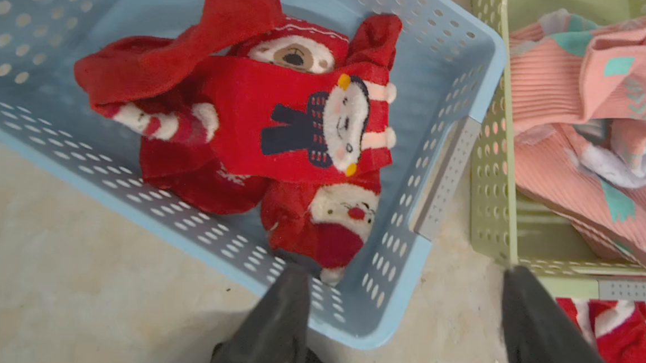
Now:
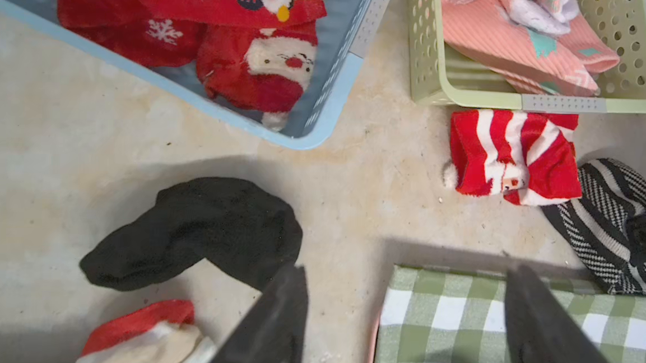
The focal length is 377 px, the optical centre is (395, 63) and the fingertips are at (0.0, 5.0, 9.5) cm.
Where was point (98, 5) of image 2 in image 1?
[177, 153]
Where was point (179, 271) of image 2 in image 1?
out of view
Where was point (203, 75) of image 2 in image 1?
[268, 226]
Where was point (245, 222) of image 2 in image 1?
out of view
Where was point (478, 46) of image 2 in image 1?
[546, 194]
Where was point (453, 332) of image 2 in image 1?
out of view
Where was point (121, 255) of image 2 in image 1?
out of view
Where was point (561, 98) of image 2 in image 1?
[642, 284]
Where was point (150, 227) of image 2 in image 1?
out of view
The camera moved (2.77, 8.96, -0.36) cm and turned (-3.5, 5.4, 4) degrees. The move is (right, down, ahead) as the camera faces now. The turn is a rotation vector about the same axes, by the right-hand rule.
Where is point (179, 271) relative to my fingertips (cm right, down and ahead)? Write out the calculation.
Same point in image 1: out of view, so can't triangulate
Estimated depth ~ 23.3 cm
Right of the camera ~ -13.5 cm
Down from the camera ~ 12.0 cm
Offset = (right, down, depth) - fingertips = (-13.5, 12.0, 23.3) - (0.0, 5.0, 9.5) = (-13.5, 7.0, 13.8) cm
Would the fingertips close on that exact spot? no
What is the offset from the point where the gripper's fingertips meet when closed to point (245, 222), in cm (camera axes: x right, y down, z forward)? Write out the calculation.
Same point in image 1: out of view, so can't triangulate
Estimated depth ~ 24.6 cm
Right of the camera ~ -9.8 cm
Down from the camera ~ 9.7 cm
Offset = (right, down, depth) - fingertips = (-9.8, 9.7, 24.6) - (0.0, 5.0, 9.5) = (-9.8, 4.7, 15.1) cm
Would the fingertips close on that exact spot? no
